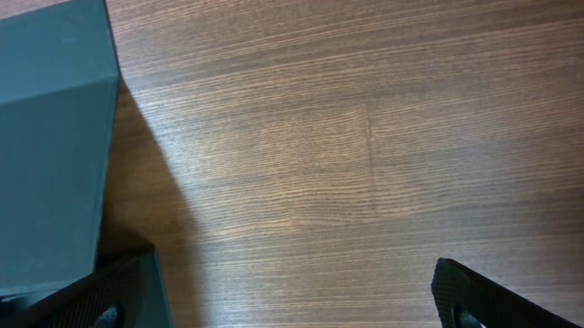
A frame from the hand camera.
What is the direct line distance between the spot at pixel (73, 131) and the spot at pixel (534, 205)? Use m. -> 0.404
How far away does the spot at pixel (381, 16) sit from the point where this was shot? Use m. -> 0.250
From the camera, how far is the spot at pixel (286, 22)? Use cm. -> 25.8
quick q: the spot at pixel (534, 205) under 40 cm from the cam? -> Yes.
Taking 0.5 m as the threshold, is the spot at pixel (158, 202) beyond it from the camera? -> No.
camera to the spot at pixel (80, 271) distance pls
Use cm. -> 20.9
